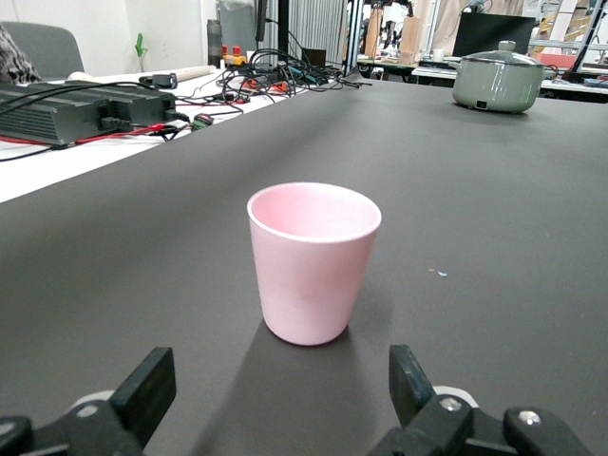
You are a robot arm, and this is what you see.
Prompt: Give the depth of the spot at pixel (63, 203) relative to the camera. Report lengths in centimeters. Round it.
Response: 38 cm

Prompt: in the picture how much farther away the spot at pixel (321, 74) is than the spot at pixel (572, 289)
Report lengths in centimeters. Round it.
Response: 115 cm

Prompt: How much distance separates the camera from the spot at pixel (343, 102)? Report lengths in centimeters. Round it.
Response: 109 cm

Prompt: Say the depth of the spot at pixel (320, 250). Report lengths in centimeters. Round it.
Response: 18 cm

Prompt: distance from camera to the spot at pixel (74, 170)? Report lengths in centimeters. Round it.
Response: 48 cm

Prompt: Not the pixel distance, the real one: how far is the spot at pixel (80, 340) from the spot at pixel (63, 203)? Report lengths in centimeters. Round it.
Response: 22 cm

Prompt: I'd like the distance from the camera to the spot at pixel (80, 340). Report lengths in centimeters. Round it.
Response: 22 cm

